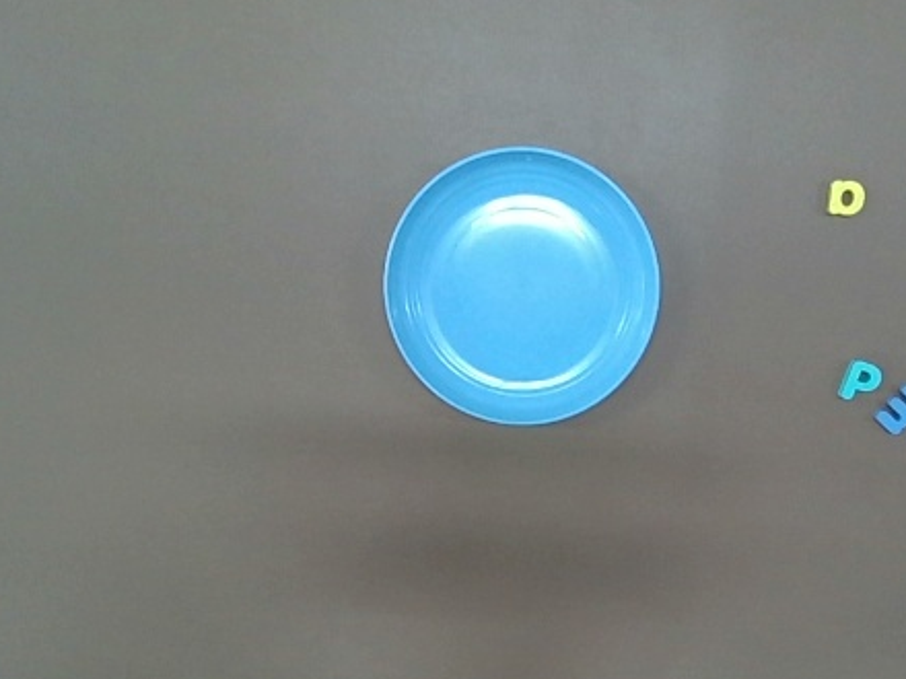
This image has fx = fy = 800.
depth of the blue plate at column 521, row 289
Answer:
About 586 millimeters
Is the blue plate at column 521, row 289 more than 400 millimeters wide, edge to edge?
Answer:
No
